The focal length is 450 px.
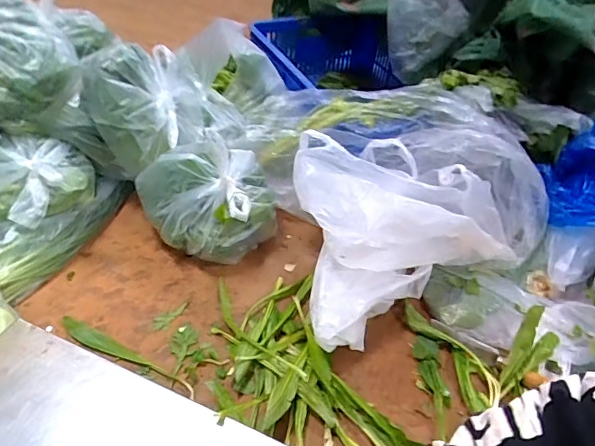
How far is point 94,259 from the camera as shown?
0.782 meters

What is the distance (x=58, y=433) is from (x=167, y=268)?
366 mm

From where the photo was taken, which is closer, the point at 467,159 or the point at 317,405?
the point at 317,405

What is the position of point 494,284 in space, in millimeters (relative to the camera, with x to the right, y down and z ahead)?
(330, 103, 756)

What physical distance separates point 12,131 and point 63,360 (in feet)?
1.493

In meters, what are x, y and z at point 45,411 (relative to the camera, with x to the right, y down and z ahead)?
(-0.250, 0.187, 0.450)

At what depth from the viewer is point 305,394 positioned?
603 mm

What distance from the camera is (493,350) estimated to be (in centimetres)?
69.4

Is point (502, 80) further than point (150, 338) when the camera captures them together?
Yes

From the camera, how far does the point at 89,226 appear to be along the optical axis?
784mm

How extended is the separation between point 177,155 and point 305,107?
0.292m

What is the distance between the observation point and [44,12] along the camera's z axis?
79.1 centimetres

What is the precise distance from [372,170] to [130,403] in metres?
0.496

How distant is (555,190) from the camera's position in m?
0.784

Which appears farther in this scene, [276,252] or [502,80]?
[502,80]

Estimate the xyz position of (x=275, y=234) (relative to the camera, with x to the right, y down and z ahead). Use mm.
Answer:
(-41, 20, 835)

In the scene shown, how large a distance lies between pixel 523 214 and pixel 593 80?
378mm

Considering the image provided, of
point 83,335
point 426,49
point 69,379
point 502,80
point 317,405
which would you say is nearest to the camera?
point 69,379

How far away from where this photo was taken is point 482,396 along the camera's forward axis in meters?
0.636

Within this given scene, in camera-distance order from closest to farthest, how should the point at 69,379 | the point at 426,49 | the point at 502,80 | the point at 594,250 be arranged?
the point at 69,379
the point at 594,250
the point at 502,80
the point at 426,49

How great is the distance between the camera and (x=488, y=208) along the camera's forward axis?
2.409 ft

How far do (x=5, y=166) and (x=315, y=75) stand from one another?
3.613 ft

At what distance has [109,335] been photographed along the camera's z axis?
667 millimetres
